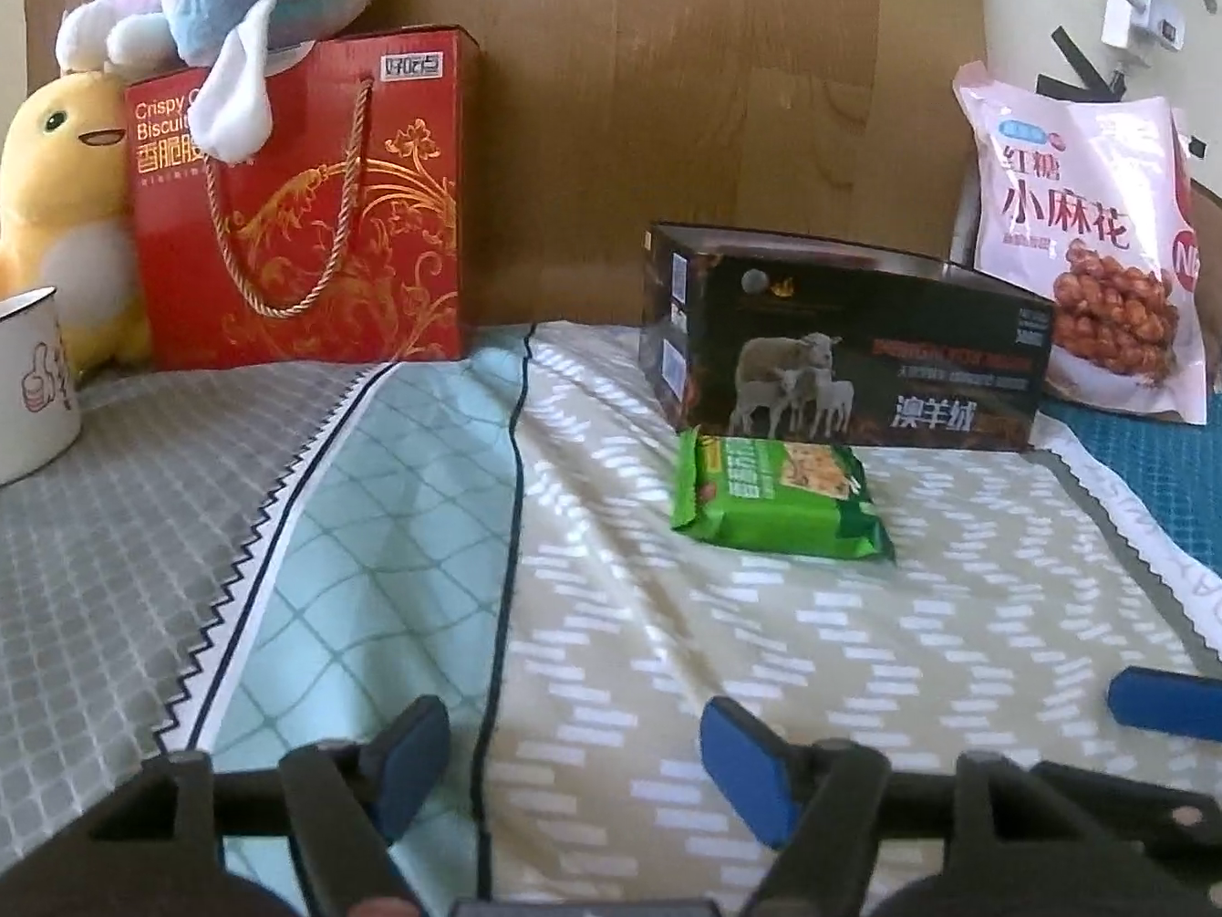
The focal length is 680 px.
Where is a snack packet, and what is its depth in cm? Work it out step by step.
Pixel: (782, 498)
Edge pixels: (674, 485), (874, 508)
Apparent span = √((874 − 674)² + (508 − 485)²) = 201 px
Actual span ≈ 7.0 cm
Distance from the camera = focal length × actual span / apparent span = 680 × 7.0 / 201 = 23.7 cm
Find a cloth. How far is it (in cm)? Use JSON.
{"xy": [659, 621], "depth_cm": 18.9}
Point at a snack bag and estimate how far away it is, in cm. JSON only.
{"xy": [1088, 238], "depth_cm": 31.7}
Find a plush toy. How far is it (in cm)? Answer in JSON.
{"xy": [57, 202], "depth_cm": 27.1}
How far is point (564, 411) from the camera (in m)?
0.30
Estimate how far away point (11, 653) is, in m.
0.16
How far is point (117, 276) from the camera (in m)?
0.32
